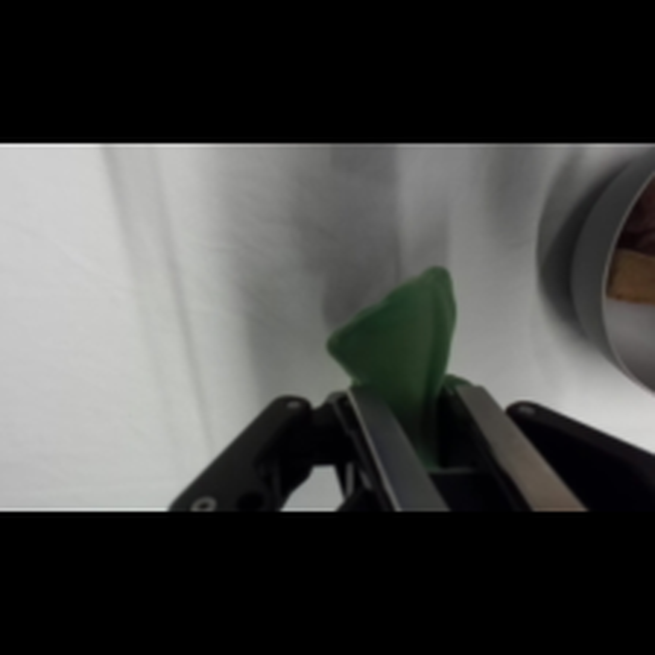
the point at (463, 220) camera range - 24.2 centimeters
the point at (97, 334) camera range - 25.4 centimeters
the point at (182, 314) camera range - 25.2 centimeters
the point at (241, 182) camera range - 23.0 centimeters
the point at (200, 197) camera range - 23.1 centimeters
